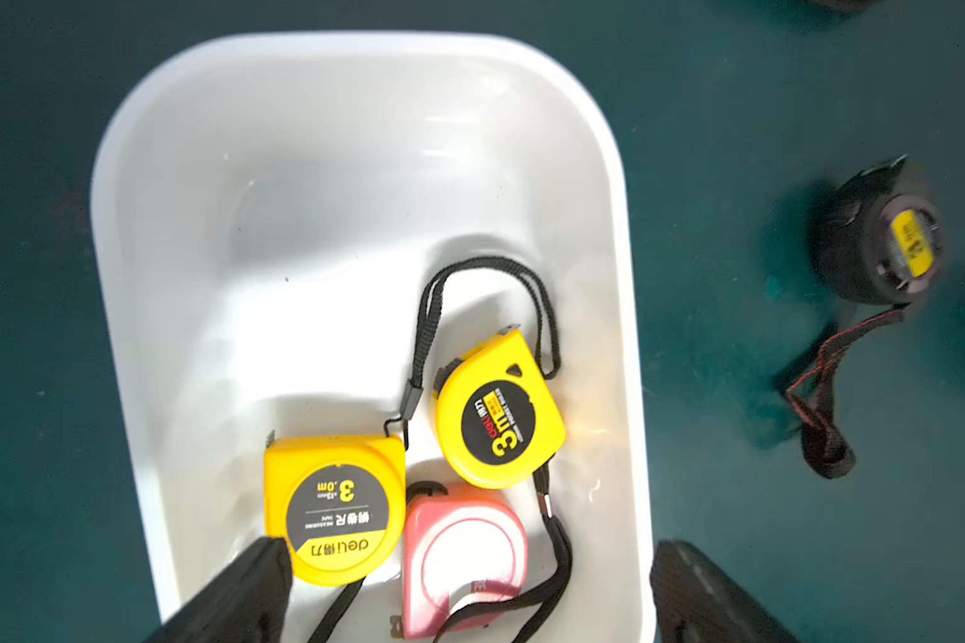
[request] how much distance between gripper fingers and the strap at pixel (823, 443)
1) 133 mm 2) 245 mm
[reply] 2
[request] how much distance between gripper fingers and the black tape measure at pixel (878, 232)
1) 1083 mm 2) 251 mm 3) 2249 mm 4) 522 mm
[reply] 2
